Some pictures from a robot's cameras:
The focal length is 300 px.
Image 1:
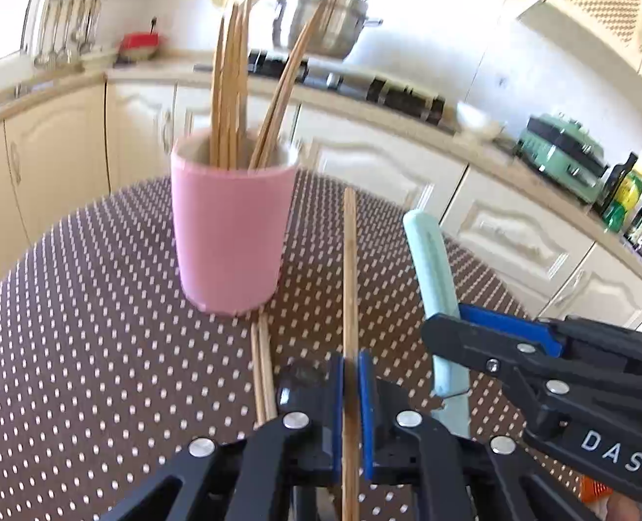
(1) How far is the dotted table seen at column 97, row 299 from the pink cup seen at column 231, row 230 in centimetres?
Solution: 13.6
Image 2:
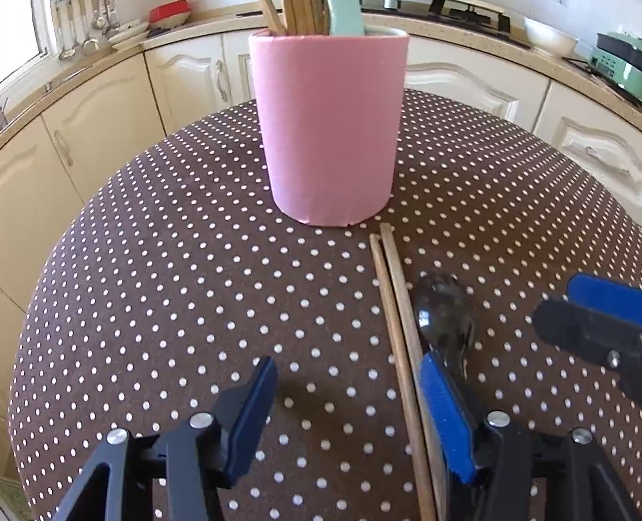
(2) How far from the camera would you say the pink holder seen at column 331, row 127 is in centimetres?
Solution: 13.4
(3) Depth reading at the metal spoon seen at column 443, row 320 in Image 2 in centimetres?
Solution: 13.3
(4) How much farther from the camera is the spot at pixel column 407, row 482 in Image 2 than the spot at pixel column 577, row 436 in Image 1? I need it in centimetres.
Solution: 4.1
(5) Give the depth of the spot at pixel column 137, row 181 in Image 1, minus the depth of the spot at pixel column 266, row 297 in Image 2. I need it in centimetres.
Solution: 82.2
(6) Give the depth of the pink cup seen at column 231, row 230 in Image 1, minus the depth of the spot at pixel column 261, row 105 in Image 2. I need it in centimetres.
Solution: 3.9
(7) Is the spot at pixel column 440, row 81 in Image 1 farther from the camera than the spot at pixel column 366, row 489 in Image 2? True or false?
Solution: true
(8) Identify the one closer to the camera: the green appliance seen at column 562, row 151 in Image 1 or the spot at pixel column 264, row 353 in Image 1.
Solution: spot at pixel column 264, row 353 in Image 1
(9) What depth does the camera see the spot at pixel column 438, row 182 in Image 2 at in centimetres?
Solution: 20.6
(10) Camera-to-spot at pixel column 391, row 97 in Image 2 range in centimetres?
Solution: 13.4
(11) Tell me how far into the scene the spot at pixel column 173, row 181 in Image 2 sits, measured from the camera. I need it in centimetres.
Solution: 22.2
